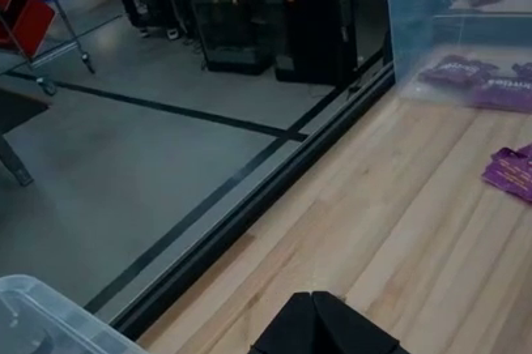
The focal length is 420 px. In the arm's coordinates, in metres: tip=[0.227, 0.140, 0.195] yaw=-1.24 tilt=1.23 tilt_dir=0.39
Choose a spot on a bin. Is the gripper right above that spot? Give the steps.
Bin: at (13, 348)
Going straight down, the gripper lands: below the picture
Gap right in the picture ≈ -0.181 m
Gap up in the picture ≈ 0.078 m
Picture right, in the arm's axes = (cos(yaw), sin(yaw)) = (cos(-1.24), sin(-1.24)) = (0.325, -0.946)
Picture up, in the arm's axes = (-sin(yaw), cos(yaw)) = (0.946, 0.325)
Move = gap right * picture right + gap up * picture up = -0.181 * (0.325, -0.946) + 0.078 * (0.946, 0.325) = (0.015, 0.197) m
Target = tip + move = (0.227, 0.140) + (0.015, 0.197) = (0.242, 0.337) m
Distance to move = sqrt(0.015^2 + 0.197^2) = 0.198 m
Lined up (within 0.02 m)? 0.198 >= 0.02, so no
